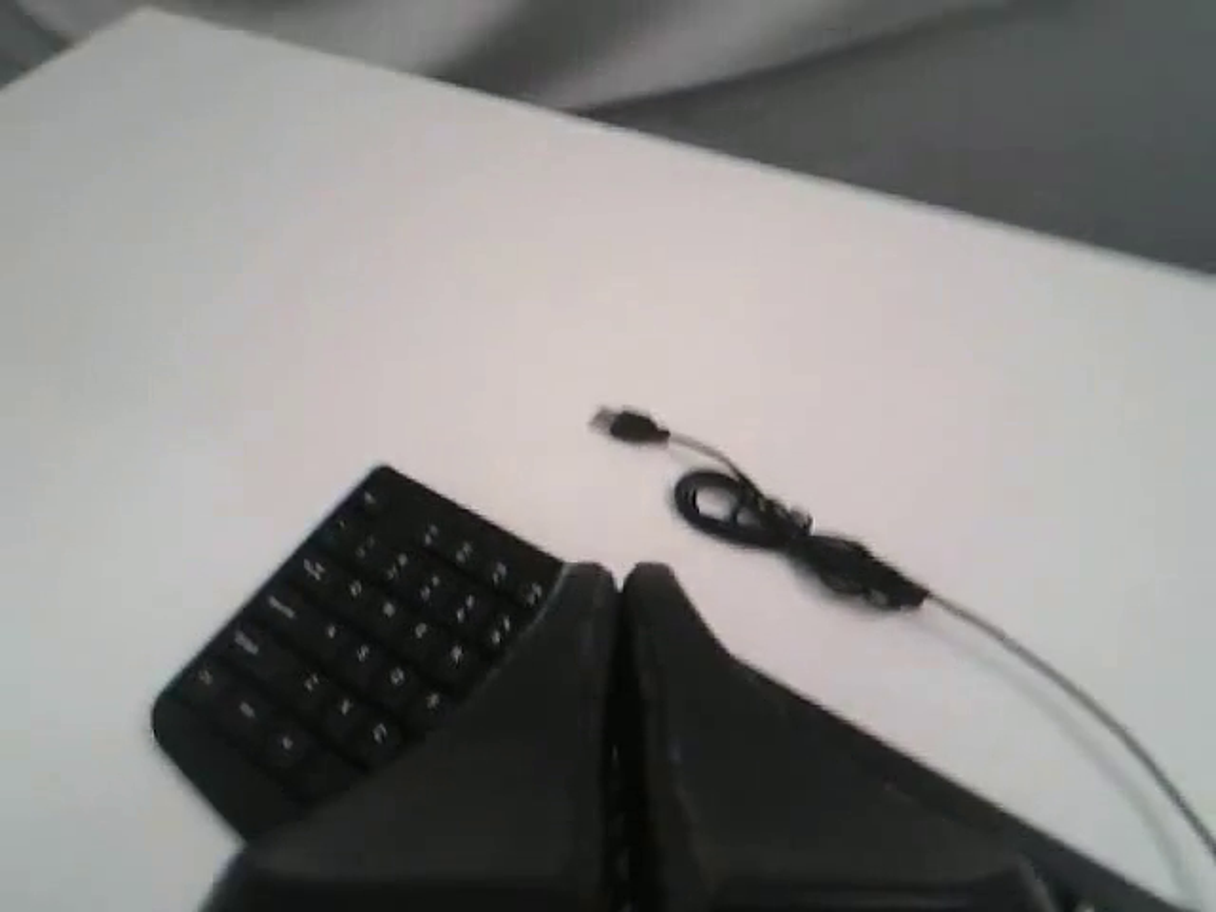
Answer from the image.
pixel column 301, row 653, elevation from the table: 0.018 m
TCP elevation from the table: 0.235 m
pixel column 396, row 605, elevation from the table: 0.020 m
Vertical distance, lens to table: 0.346 m
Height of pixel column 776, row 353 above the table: 0.000 m
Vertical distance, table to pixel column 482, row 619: 0.022 m
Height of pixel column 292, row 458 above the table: 0.000 m
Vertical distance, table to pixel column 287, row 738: 0.017 m
